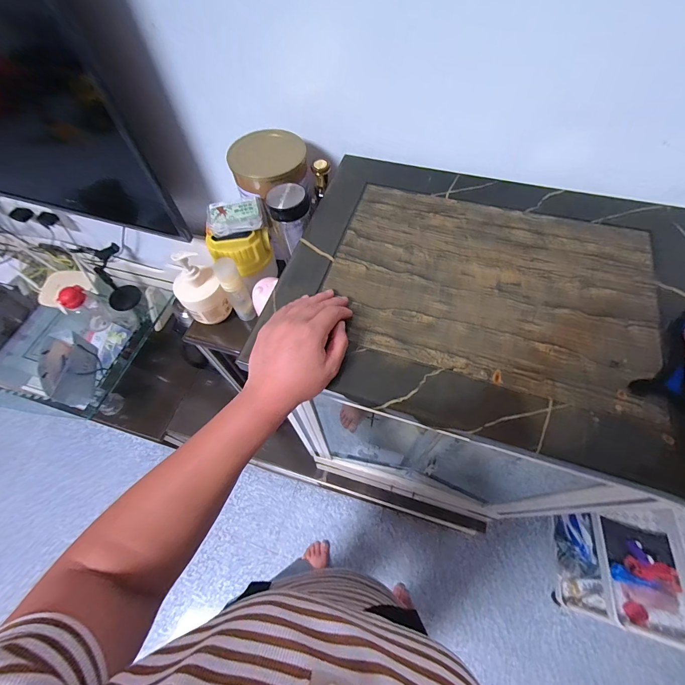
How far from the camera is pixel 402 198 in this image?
1.778 feet

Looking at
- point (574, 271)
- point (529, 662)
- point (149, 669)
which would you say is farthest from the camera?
point (529, 662)

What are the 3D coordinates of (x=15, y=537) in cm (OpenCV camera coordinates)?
(-128.7, 76.8, 132.8)

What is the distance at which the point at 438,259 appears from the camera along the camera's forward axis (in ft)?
1.579

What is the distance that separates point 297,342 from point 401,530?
1226 millimetres

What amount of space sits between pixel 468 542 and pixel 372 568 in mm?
369

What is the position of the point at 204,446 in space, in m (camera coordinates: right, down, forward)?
(-0.141, 0.106, 0.345)

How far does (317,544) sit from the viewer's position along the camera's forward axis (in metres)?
1.276

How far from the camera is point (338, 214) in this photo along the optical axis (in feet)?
1.734

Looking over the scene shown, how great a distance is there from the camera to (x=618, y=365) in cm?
39.2

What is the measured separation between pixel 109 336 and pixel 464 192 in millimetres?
1344

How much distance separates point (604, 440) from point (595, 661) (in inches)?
50.82

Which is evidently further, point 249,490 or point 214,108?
point 249,490

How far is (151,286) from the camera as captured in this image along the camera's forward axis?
1250 mm

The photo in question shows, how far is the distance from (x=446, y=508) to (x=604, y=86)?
1.120 m

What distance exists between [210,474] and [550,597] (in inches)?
55.32

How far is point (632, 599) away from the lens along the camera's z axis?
2.963 feet

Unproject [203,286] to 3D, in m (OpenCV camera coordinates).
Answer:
(-0.223, -0.090, 0.543)

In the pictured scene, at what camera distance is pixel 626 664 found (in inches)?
42.06

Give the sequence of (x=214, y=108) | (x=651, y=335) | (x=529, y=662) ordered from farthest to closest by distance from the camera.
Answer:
(x=529, y=662) > (x=214, y=108) > (x=651, y=335)

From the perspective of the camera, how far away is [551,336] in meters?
0.416

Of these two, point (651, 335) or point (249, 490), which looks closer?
point (651, 335)
